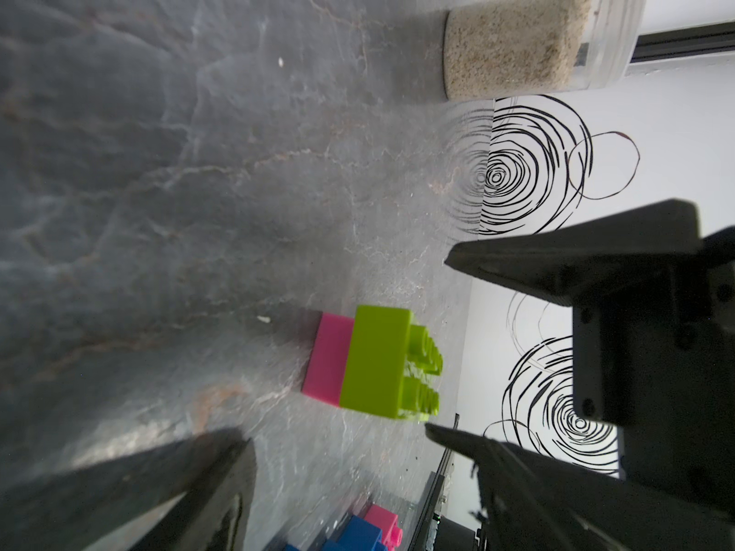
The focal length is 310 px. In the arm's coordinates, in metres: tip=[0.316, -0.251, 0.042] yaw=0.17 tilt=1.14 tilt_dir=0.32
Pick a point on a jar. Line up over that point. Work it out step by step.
Jar: pixel (518, 47)
Spot straight below the gripper: (276, 418)
Offset right in the picture ≈ 0.213 m
Offset up in the picture ≈ 0.153 m
Picture right, in the arm's axes = (cos(yaw), sin(yaw)) = (cos(0.17), sin(0.17)) = (0.986, 0.169)
Picture up, in the arm's axes = (-sin(yaw), cos(yaw)) = (-0.169, 0.986)
Move = offset right × picture right + offset up × picture up = 0.213 × (0.986, 0.169) + 0.153 × (-0.169, 0.986) = (0.184, 0.187) m
Goal = tip + move = (0.316, -0.251) + (0.184, 0.187) = (0.500, -0.064) m
Distance to move = √(0.184² + 0.187²) = 0.262 m
Lined up before moving (within 0.02 m)? 0.262 ≥ 0.02, so no
